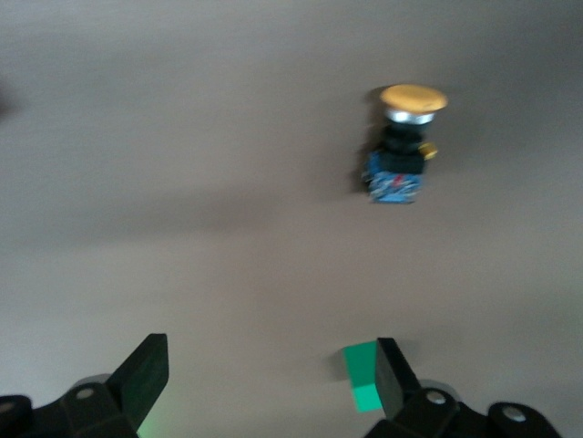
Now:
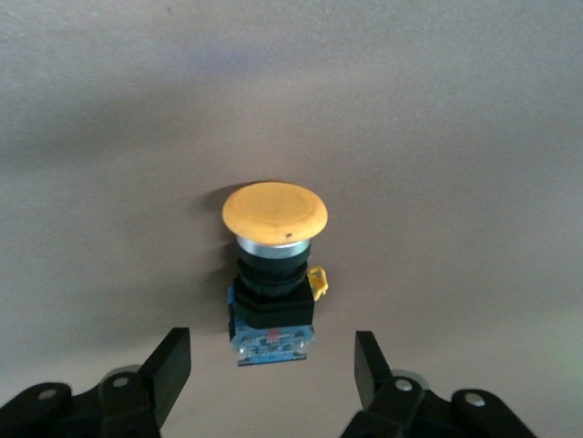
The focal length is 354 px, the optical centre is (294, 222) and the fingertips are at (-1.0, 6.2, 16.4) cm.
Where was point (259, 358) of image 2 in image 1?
[385, 197]
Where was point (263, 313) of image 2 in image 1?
[396, 162]
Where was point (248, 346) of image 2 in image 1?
[381, 187]
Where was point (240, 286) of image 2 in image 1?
[384, 147]
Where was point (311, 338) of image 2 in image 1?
[419, 187]
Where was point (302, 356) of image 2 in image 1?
[411, 200]
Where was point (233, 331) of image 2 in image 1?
[372, 178]
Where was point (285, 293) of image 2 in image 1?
[413, 151]
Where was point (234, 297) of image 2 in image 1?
[378, 153]
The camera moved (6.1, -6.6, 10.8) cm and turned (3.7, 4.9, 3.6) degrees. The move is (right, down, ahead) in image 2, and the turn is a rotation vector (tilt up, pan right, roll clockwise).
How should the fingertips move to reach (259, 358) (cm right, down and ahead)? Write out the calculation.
Same point in image 1: (385, 197)
Lens distortion: small
With the camera's turn undone = (385, 197) rotated by (-3.7, -4.9, -3.6) degrees = (352, 216)
Parallax in y = 216 - 358 = -142 px
Pixels from centre = 216 - 222 = -6 px
Depth = (focal length * move down - pixels from centre * move ahead) / parallax = (354 * (-6.6) - (-6) * 10.8) / (-142) = (-2336.4 - (-64.8)) / (-142) = -2271.6 / (-142) = 16.0 cm
Right of the camera = (x - centre x) * depth / focal length = (259 - 294) * 16.0 / 354 = -1.6 cm
Down from the camera = (y - centre y) * depth / focal length = (358 - 222) * 16.0 / 354 = 6.1 cm
From the fingertips = (right, down, depth) - fingertips = (-1.6, 6.1, 16.0) - (-1.0, 6.2, 16.4) = (-0.6, -0.1, -0.4) cm
If I closed now, would that point be between the fingertips? yes
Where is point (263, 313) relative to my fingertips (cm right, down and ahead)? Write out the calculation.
Same point in image 1: (396, 162)
Lens distortion: small
With the camera's turn undone = (396, 162) rotated by (-3.7, -4.9, -3.6) degrees = (360, 181)
Parallax in y = 181 - 313 = -132 px
Pixels from centre = 181 - 222 = -41 px
Depth = (focal length * move down - pixels from centre * move ahead) / parallax = (354 * (-6.6) - (-41) * 10.8) / (-132) = (-2336.4 - (-442.8)) / (-132) = -1893.6 / (-132) = 14.3 cm
Right of the camera = (x - centre x) * depth / focal length = (263 - 294) * 14.3 / 354 = -1.3 cm
Down from the camera = (y - centre y) * depth / focal length = (313 - 222) * 14.3 / 354 = 3.7 cm
From the fingertips = (right, down, depth) - fingertips = (-1.3, 3.7, 14.3) - (-1.0, 6.2, 16.4) = (-0.3, -2.5, -2.1) cm
If I closed now, would that point be between the fingertips? no
